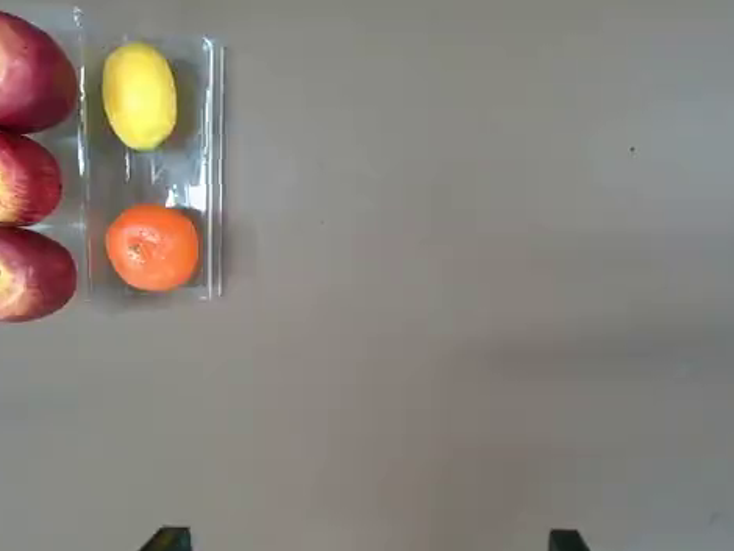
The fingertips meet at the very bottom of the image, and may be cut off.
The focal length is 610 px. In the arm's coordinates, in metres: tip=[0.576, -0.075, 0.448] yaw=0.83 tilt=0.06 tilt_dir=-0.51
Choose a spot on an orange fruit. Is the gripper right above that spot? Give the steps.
Orange fruit: at (150, 244)
Spot straight below the gripper: (398, 312)
Error right in the image ≈ -0.202 m
Error up in the image ≈ 0.068 m
Image right, in the arm's axes = (cos(yaw), sin(yaw)) = (cos(0.83), sin(0.83)) = (0.675, 0.738)
Image up, in the arm's axes = (-sin(yaw), cos(yaw)) = (-0.738, 0.675)
Move = error right × image right + error up × image up = -0.202 × (0.675, 0.738) + 0.068 × (-0.738, 0.675) = (-0.187, -0.103) m
New position = tip + move = (0.576, -0.075) + (-0.187, -0.103) = (0.389, -0.178) m
Distance to move = √((-0.187)² + (-0.103)²) = 0.213 m
Lined up (within 0.02 m)? 0.213 ≥ 0.02, so no
